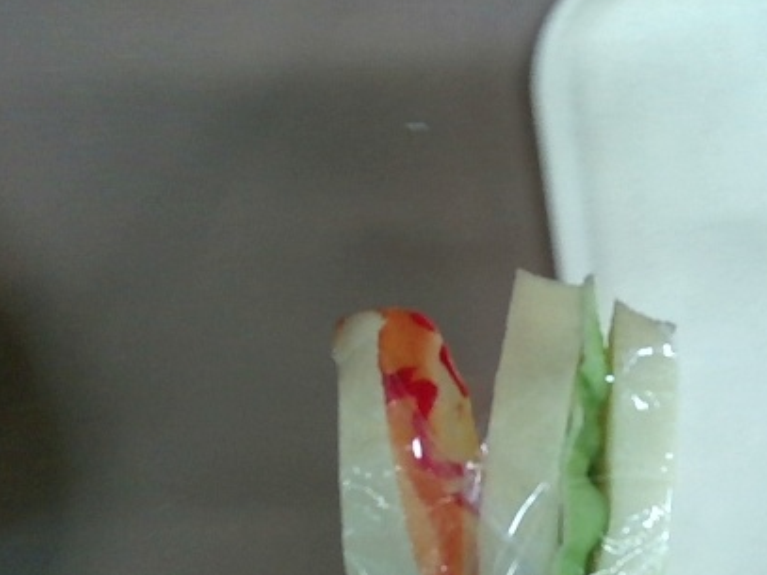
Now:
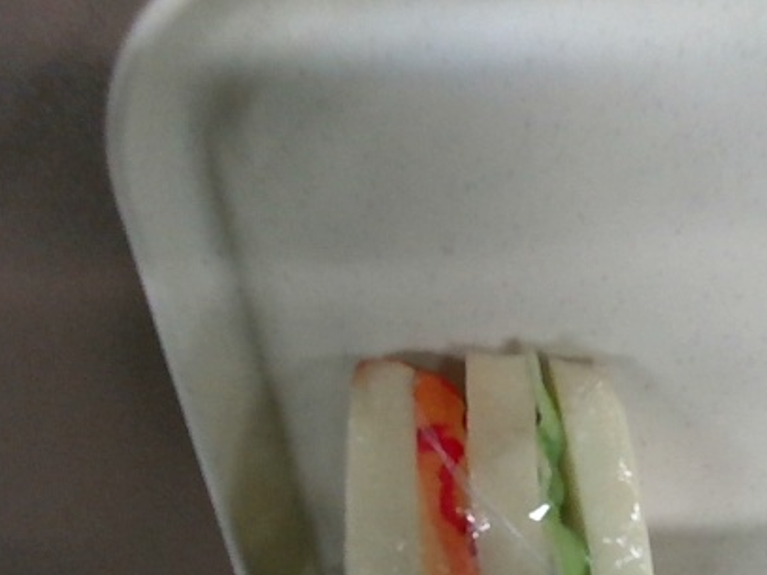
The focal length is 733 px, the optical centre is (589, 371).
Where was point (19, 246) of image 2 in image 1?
[454, 134]
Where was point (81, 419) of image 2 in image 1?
[472, 243]
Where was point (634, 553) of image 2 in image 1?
moved
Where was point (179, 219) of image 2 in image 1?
[554, 114]
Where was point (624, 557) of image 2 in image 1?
moved
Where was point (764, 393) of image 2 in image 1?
out of view
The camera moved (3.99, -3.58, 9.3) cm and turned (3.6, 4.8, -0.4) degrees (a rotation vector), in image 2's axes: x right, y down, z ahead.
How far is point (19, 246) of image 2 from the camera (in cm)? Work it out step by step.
Match in image 1: (454, 134)
Lens distortion: small
Corrected for the turn = (454, 134) rotated by (-3.6, -4.8, 0.4) degrees = (394, 179)
Shift in x = 394 - 19 = 375 px
Pixels from centre = 394 - 589 = -195 px
Depth = (focal length * move right - pixels from centre * move ahead) / shift = (733 * 3.99 - (-195) * 9.3) / 375 = (2924.67 - (-1813.5)) / 375 = 4738.17 / 375 = 12.6 cm
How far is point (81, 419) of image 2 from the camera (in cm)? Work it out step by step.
Match in image 1: (472, 243)
Lens distortion: small
Corrected for the turn = (472, 243) rotated by (-3.6, -4.8, 0.4) degrees = (410, 287)
Shift in x = 410 - 81 = 329 px
Pixels from centre = 410 - 589 = -179 px
Depth = (focal length * move right - pixels from centre * move ahead) / shift = (733 * 3.99 - (-179) * 9.3) / 329 = (2924.67 - (-1664.7)) / 329 = 4589.37 / 329 = 13.9 cm
